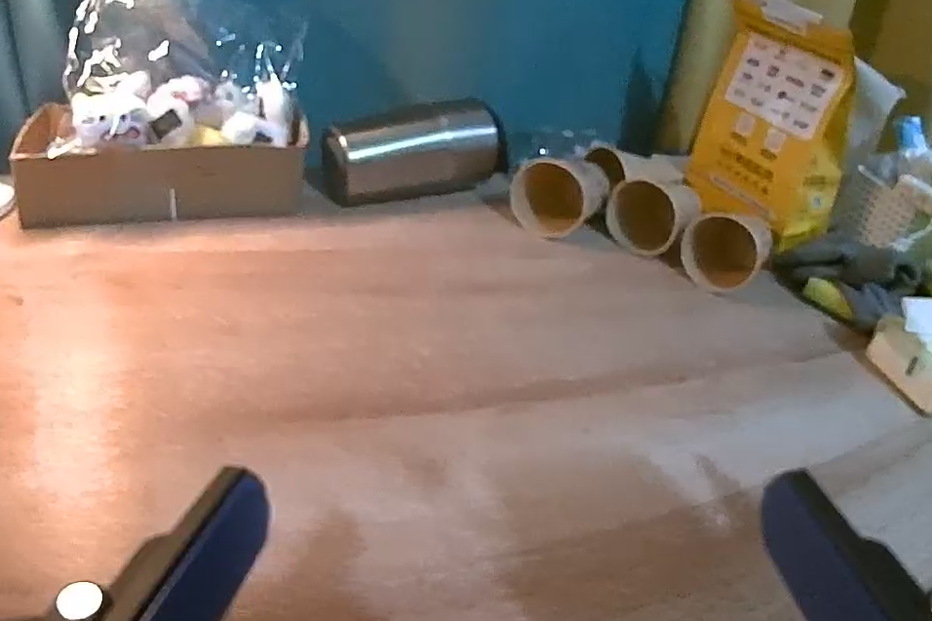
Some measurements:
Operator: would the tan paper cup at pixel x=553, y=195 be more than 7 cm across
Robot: Yes
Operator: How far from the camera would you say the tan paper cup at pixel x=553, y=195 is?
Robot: 55.1 cm
